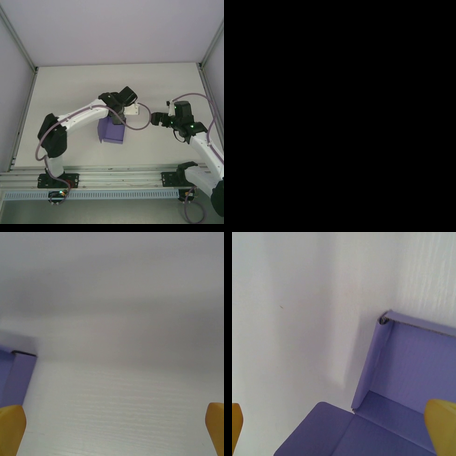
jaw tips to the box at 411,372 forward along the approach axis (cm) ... 9.2
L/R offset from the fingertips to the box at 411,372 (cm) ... right: 8.7
